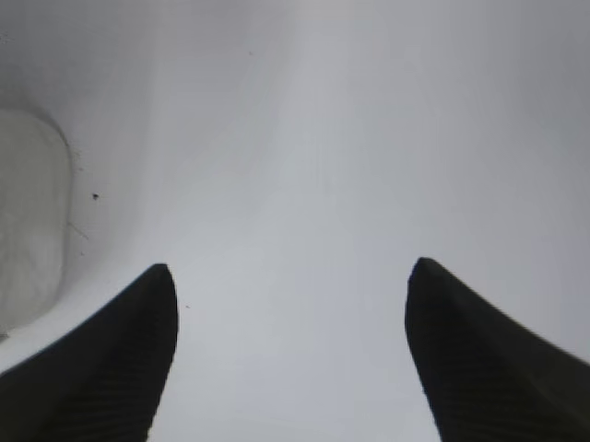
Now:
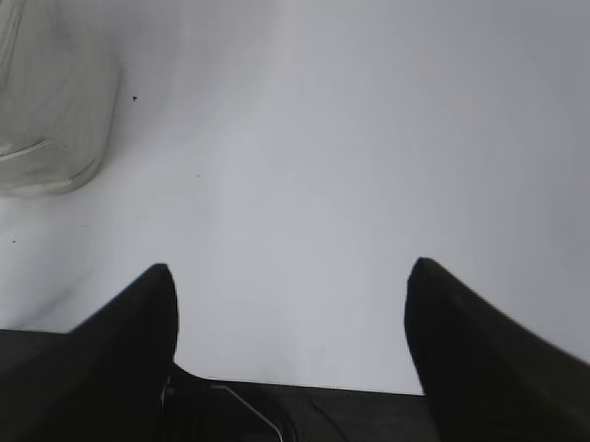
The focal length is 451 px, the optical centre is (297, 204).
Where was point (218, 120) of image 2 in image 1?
[208, 226]
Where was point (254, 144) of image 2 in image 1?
[258, 261]
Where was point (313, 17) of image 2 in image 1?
[340, 66]
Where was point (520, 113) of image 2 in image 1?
out of view
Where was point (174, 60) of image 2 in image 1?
[137, 135]
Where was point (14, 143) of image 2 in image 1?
out of view
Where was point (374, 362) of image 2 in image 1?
out of view
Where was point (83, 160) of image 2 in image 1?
[32, 305]
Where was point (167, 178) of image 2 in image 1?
hidden
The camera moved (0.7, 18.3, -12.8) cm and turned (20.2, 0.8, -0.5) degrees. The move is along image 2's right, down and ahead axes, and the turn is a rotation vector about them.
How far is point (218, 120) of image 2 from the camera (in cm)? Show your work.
Match in image 1: (208, 226)
Lens distortion: small
Without the rotation = (208, 226) rotated by (-20.2, -0.8, 0.5) degrees = (193, 395)
Parallax in y = 395 - 120 = 275 px
Pixels from centre = 395 - 204 = 191 px
Depth = (focal length * move down - pixels from centre * move ahead) / parallax = (451 * 18.3 - 191 * (-12.8)) / 275 = (8253.3 - (-2444.8)) / 275 = 10698.1 / 275 = 38.9 cm
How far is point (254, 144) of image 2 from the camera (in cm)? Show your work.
Match in image 1: (258, 261)
Lens distortion: small
Without the rotation = (258, 261) rotated by (-20.2, -0.8, 0.5) degrees = (245, 438)
Parallax in y = 438 - 144 = 294 px
Pixels from centre = 438 - 204 = 234 px
Depth = (focal length * move down - pixels from centre * move ahead) / parallax = (451 * 18.3 - 234 * (-12.8)) / 294 = (8253.3 - (-2995.2)) / 294 = 11248.5 / 294 = 38.3 cm
